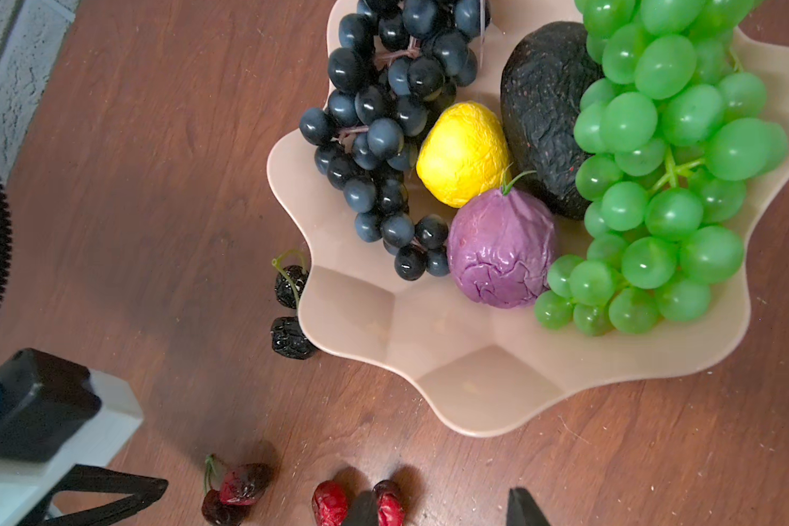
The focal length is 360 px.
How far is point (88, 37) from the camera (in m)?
0.425
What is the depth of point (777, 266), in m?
0.184
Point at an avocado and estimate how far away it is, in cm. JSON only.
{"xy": [546, 108], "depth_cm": 17.0}
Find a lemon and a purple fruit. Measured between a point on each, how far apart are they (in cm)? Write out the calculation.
Lemon: at (462, 153), depth ~ 18.8 cm
Purple fruit: at (501, 248), depth ~ 16.8 cm
Difference across the image ~ 5.2 cm
Depth difference = 18.8 - 16.8 = 2.0 cm
Straight-line distance = sqrt(difference across the image**2 + depth difference**2) = sqrt(5.2**2 + 2.0**2) = 5.6 cm
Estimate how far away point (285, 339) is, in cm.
24.5
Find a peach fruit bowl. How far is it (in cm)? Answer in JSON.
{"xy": [451, 346], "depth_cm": 19.4}
